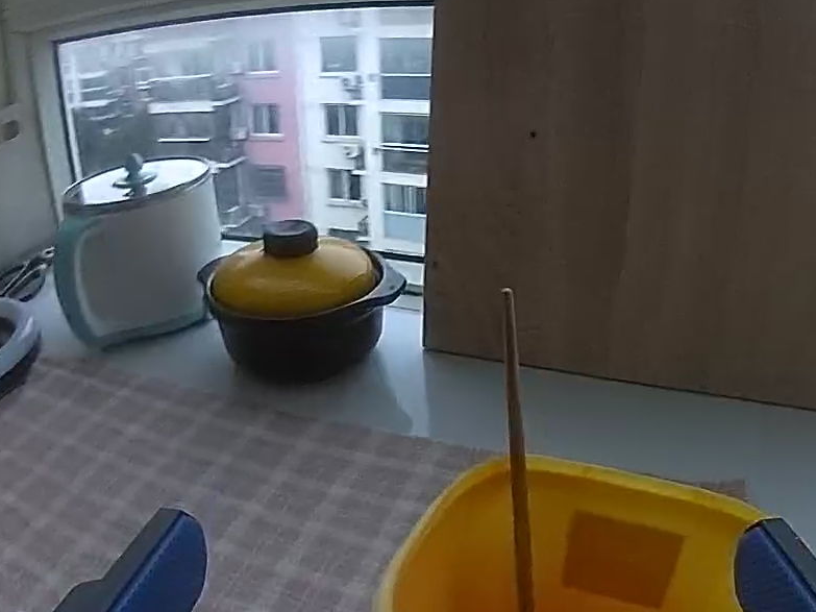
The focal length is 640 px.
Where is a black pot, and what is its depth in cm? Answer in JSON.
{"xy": [305, 348], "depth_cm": 52.1}
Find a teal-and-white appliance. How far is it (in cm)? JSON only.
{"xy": [138, 236], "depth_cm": 55.2}
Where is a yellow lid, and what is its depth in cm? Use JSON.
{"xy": [294, 273], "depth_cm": 52.3}
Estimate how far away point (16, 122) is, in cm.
69.0
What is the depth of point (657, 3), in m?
0.43
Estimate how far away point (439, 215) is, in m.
0.55
